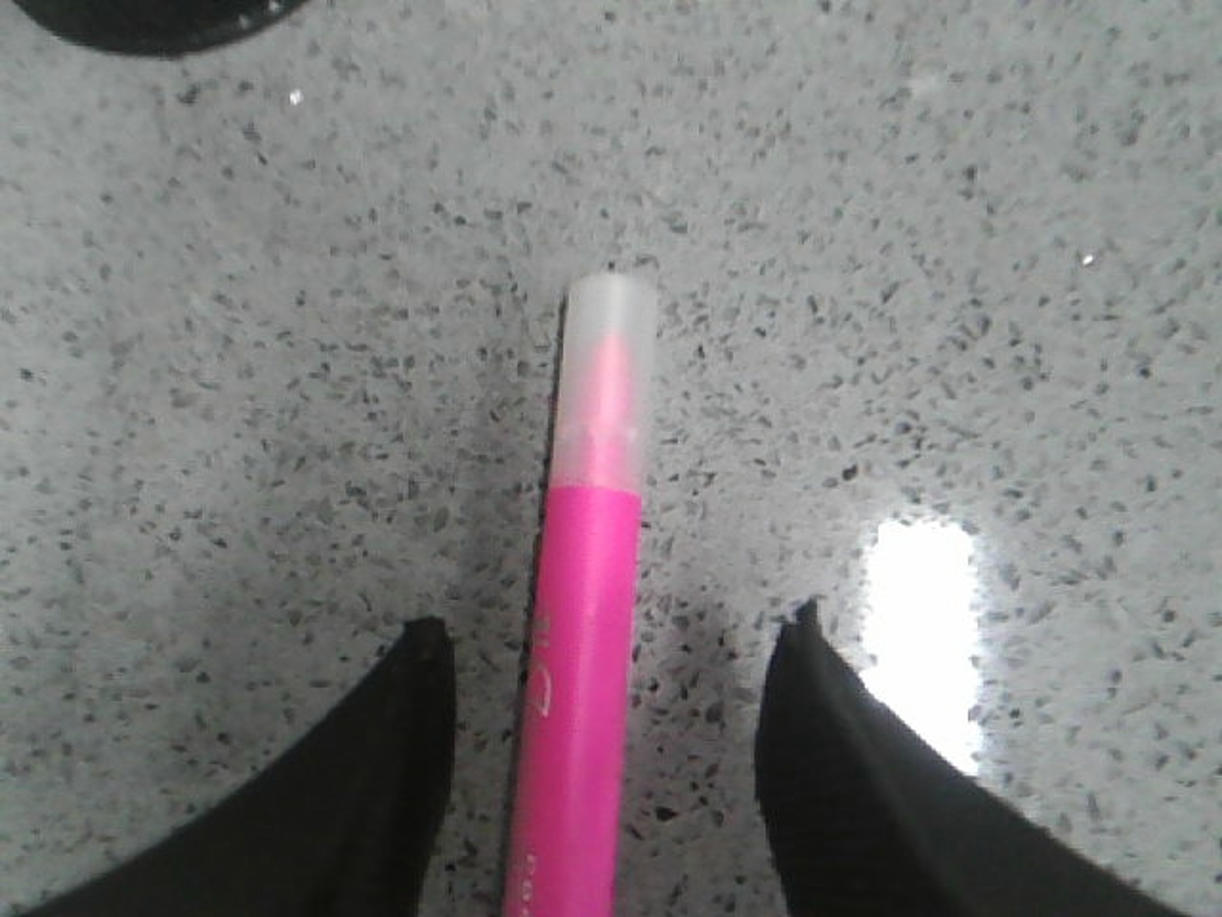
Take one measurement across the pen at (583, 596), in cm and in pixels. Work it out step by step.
Physical size: about 1.6 cm
Endpoints: (532, 593), (635, 600)
Apparent size = sqrt((635 - 532)^2 + (600 - 593)^2) = 103 px
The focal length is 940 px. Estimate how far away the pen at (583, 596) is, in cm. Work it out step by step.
Distance = focal length * physical size / apparent size = 940 * 1.6 / 103 = 14.6 cm
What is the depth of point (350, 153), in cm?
17.5
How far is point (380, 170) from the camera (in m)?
0.174
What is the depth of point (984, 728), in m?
0.144
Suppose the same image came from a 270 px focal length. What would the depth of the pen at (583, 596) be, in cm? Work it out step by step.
Distance = focal length * physical size / apparent size = 270 * 1.6 / 103 = 4.2 cm
